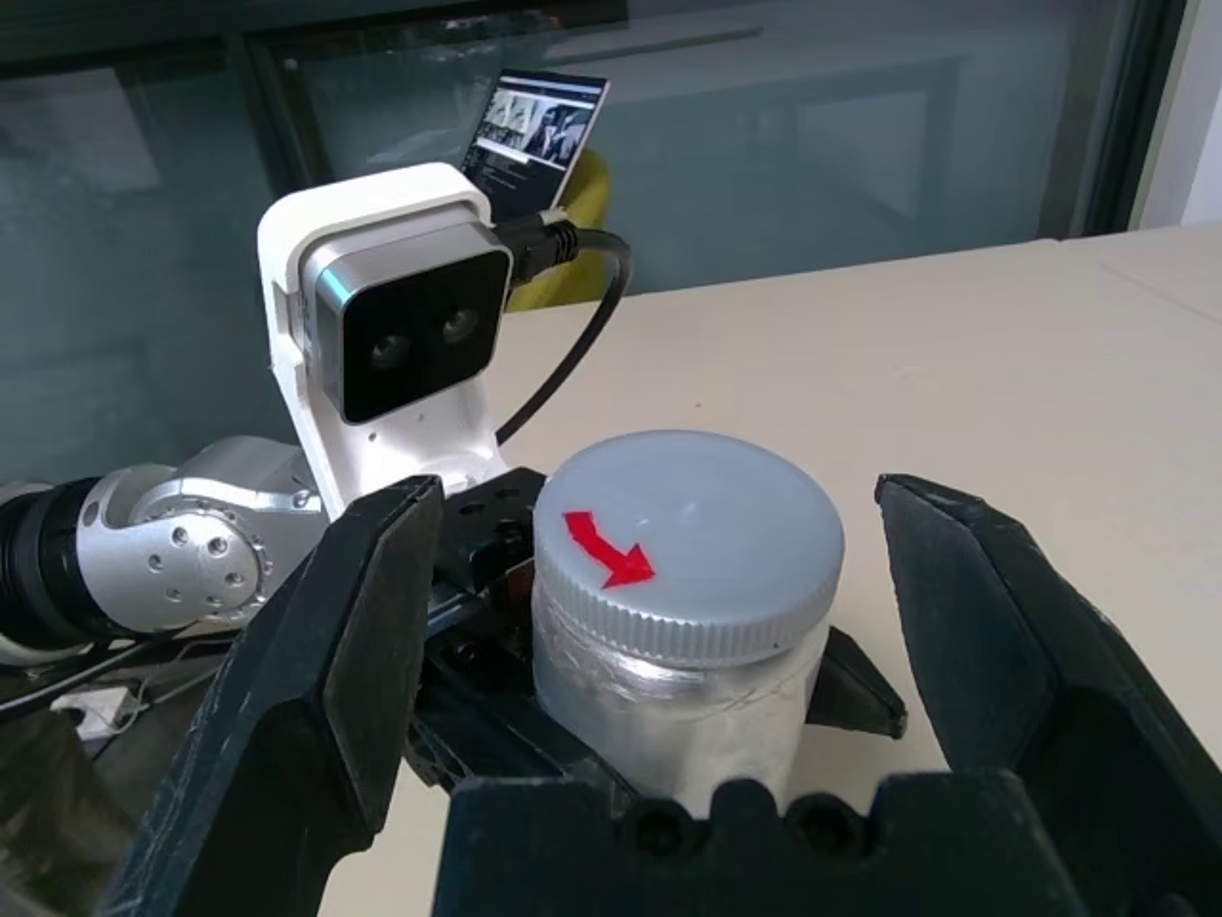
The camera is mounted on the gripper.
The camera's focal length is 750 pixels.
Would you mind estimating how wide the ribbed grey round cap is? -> 2.0 inches
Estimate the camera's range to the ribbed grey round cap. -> 4.9 inches
